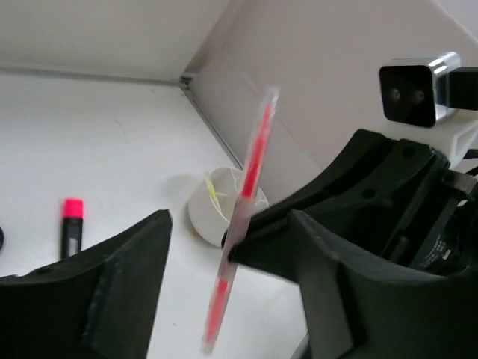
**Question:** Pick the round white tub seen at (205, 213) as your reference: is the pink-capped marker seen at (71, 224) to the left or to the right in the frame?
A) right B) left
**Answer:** B

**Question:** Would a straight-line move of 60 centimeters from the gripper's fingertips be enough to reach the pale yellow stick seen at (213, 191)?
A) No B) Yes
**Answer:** B

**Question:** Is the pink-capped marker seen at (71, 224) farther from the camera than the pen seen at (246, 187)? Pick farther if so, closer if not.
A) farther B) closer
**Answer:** A

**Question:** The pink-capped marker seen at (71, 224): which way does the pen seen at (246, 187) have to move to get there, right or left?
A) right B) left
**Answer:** B

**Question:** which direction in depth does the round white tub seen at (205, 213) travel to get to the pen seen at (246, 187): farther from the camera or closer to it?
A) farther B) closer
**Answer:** B

